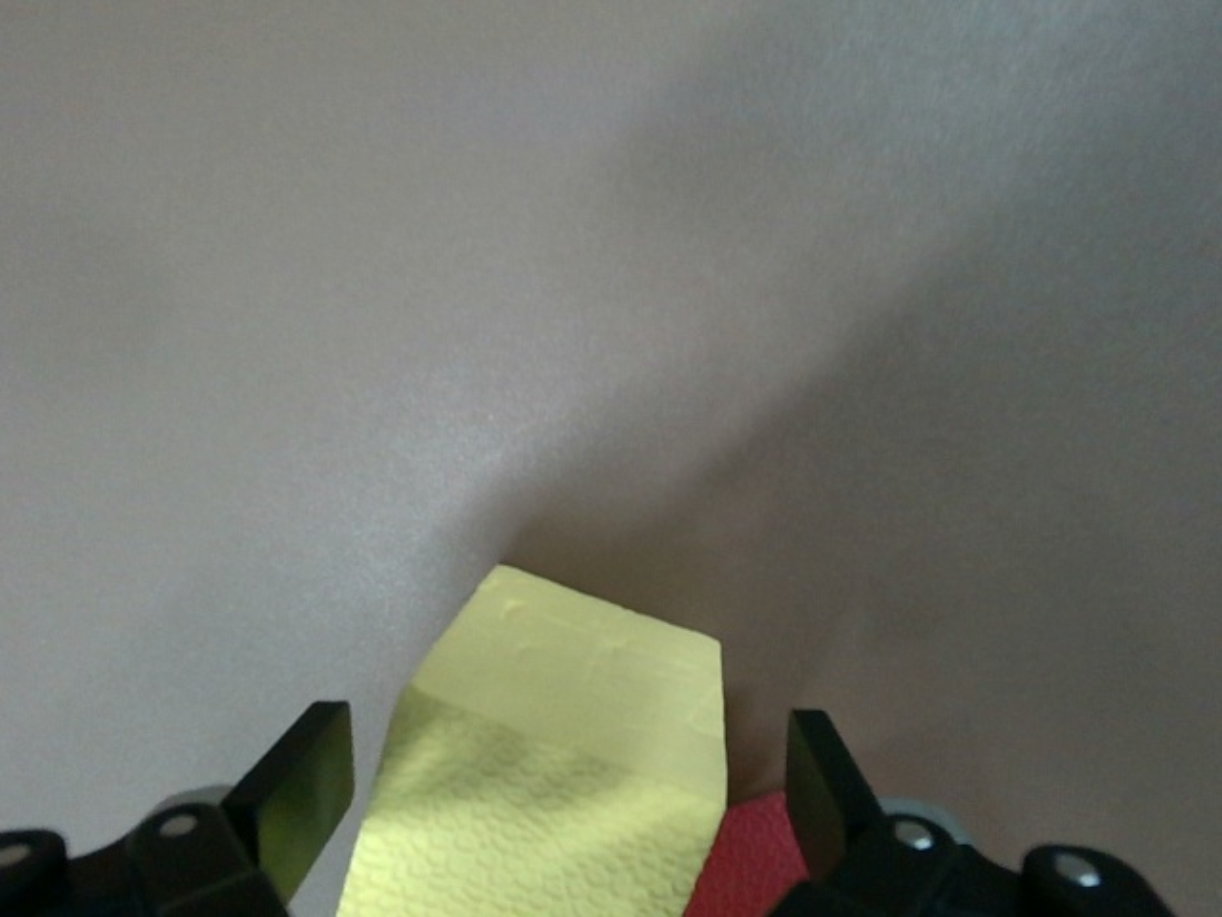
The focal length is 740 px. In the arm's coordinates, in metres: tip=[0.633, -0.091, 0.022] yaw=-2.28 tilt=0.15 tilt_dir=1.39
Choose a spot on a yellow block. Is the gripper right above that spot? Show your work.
Yellow block: at (564, 753)
Going straight down, the gripper lands at: (570, 746)
Gap right in the image ≈ 0.006 m
Gap up in the image ≈ 0.020 m
Image right, in the arm's axes = (cos(yaw), sin(yaw)) = (cos(-2.28), sin(-2.28)) = (-0.651, -0.759)
Image up, in the arm's axes = (-sin(yaw), cos(yaw)) = (0.759, -0.651)
Move = gap right × image right + gap up × image up = 0.006 × (-0.651, -0.759) + 0.020 × (0.759, -0.651) = (0.011, -0.018) m
New position = tip + move = (0.633, -0.091) + (0.011, -0.018) = (0.644, -0.109) m
Length of the move = √(0.011² + (-0.018)²) = 0.021 m
Lined up (within 0.02 m)? 0.021 ≥ 0.02, so no
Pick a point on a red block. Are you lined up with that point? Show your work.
Red block: at (764, 860)
Going straight down, the gripper lands at: (570, 746)
Gap right in the image ≈ 0.043 m
Gap up in the image ≈ -0.029 m
Image right, in the arm's axes = (cos(yaw), sin(yaw)) = (cos(-2.28), sin(-2.28)) = (-0.651, -0.759)
Image up, in the arm's axes = (-sin(yaw), cos(yaw)) = (0.759, -0.651)
Move = gap right × image right + gap up × image up = 0.043 × (-0.651, -0.759) + (-0.029) × (0.759, -0.651) = (-0.050, -0.014) m
New position = tip + move = (0.633, -0.091) + (-0.050, -0.014) = (0.583, -0.105) m
Length of the move = √((-0.050)² + (-0.014)²) = 0.052 m
Lined up (within 0.02 m)? 0.052 ≥ 0.02, so no
